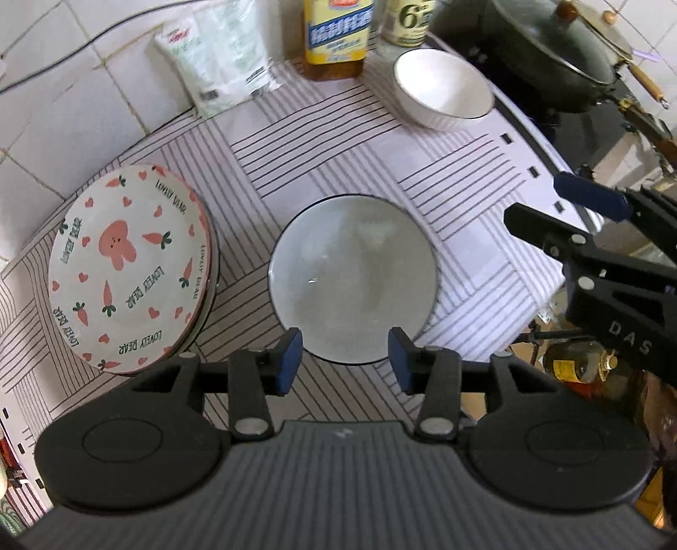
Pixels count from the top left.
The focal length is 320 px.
Camera-to-rabbit-print plates located at <126, 262> range?
[a] 25.0cm [b] 52.1cm [c] 12.0cm

[a]

I want to know how far the spot at pixel <272, 525> is from the camera.
[a] 1.0cm [b] 3.6cm [c] 6.8cm [d] 1.9cm

[b]

For this image, determine the depth of the spot at pixel <539, 70>.
[a] 31.3cm [b] 93.3cm [c] 64.8cm [d] 45.0cm

[a]

distance from camera to the spot at pixel <342, 414>?
[a] 24.0cm [b] 14.4cm

[a]

Distance of the spot at pixel <550, 400> from the lens?
[a] 3.7cm [b] 6.1cm

[b]

Which is more close to camera, the spot at pixel <492, 62> or the spot at pixel <207, 70>?
[a] the spot at pixel <207, 70> [b] the spot at pixel <492, 62>

[a]

